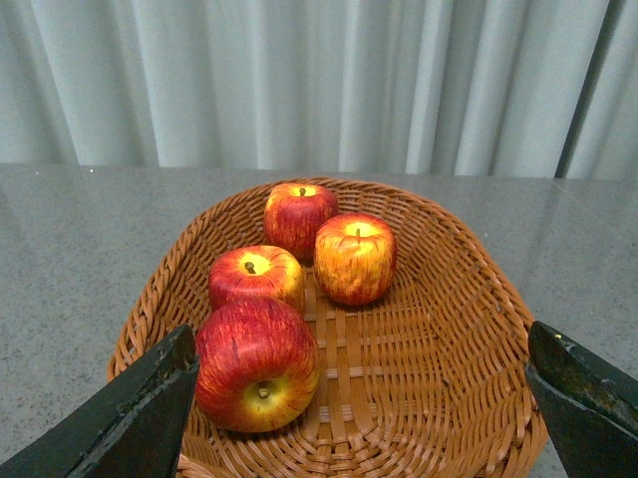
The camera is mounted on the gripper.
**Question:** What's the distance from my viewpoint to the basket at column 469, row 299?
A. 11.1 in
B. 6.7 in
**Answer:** A

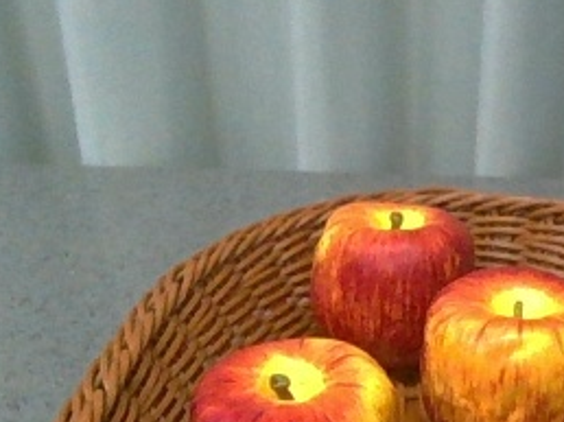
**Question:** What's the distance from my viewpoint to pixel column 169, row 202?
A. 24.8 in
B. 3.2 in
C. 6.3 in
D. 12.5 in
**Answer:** A

